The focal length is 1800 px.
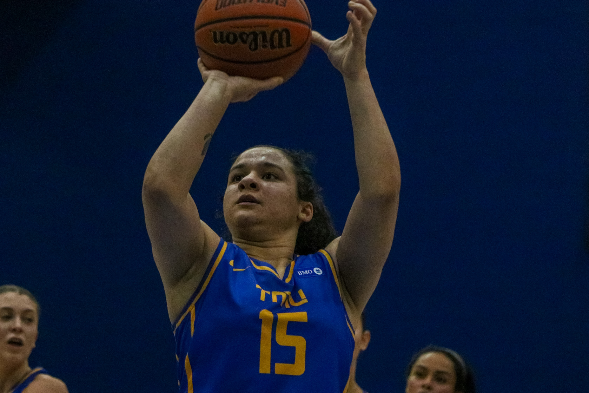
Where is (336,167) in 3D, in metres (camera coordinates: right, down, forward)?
(0.28, -0.20, 12.11)

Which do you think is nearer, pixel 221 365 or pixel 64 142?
pixel 221 365

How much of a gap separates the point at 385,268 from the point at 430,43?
1516 millimetres

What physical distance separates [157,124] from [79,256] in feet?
3.63

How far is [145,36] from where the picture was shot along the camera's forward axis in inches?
506

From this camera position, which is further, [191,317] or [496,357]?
[496,357]

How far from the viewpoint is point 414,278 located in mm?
11717

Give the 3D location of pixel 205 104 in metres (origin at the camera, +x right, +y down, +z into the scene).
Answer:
(-0.23, -0.23, 4.56)

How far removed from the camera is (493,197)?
38.0 ft

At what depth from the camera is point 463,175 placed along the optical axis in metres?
11.7

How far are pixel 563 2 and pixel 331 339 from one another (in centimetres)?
731

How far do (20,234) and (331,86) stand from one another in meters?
2.63

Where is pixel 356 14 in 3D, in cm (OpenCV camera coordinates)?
(16, -48, 474)

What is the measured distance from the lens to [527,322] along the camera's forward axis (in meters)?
11.3

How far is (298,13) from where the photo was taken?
5203 millimetres

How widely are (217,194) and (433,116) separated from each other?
158 centimetres

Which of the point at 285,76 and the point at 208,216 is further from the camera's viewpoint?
the point at 208,216

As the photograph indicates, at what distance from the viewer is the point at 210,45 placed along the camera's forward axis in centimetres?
507

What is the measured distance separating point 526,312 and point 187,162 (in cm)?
715

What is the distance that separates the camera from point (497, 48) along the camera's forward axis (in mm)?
11695

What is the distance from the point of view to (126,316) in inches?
497
